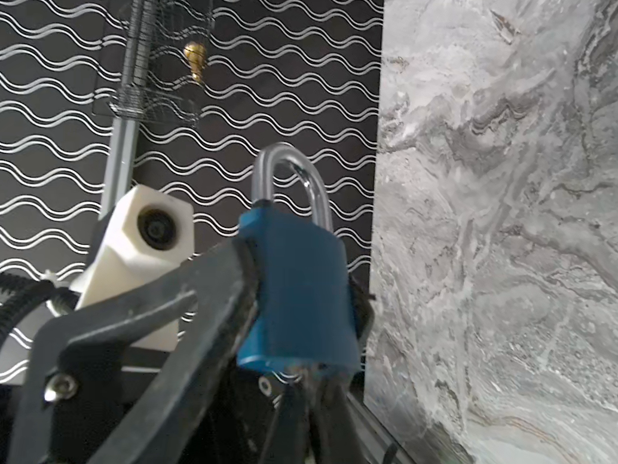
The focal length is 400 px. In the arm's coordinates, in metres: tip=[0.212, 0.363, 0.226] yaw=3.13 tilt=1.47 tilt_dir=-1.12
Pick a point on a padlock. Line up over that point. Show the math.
Padlock: pixel (297, 299)
Spot straight below the gripper: (307, 403)
Error right in the image ≈ 0.011 m, after correcting for the viewing angle (in raw pixels, the point is left of the landing spot)
Error up in the image ≈ 0.019 m
Image right, in the arm's axes = (cos(yaw), sin(yaw)) = (cos(3.13), sin(3.13)) = (-1.000, 0.012)
Image up, in the arm's axes = (-sin(yaw), cos(yaw)) = (-0.012, -1.000)
Move = error right · image right + error up · image up = 0.011 · (-1.000, 0.012) + 0.019 · (-0.012, -1.000) = (-0.011, -0.019) m
New position = tip + move = (0.212, 0.363) + (-0.011, -0.019) = (0.201, 0.344) m
Length of the move = √((-0.011)² + (-0.019)²) = 0.022 m
Lined up already (within 0.02 m)? 0.022 ≥ 0.02, so no
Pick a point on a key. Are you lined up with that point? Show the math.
Key: pixel (305, 372)
Spot straight below the gripper: (307, 403)
Error right in the image ≈ 0.006 m
Error up in the image ≈ 0.005 m
Image right, in the arm's axes = (cos(yaw), sin(yaw)) = (cos(3.13), sin(3.13)) = (-1.000, 0.012)
Image up, in the arm's axes = (-sin(yaw), cos(yaw)) = (-0.012, -1.000)
Move = error right · image right + error up · image up = 0.006 · (-1.000, 0.012) + 0.005 · (-0.012, -1.000) = (-0.006, -0.005) m
New position = tip + move = (0.212, 0.363) + (-0.006, -0.005) = (0.206, 0.358) m
Length of the move = √((-0.006)² + (-0.005)²) = 0.008 m
Lined up (within 0.02 m)? 0.008 < 0.02, so yes
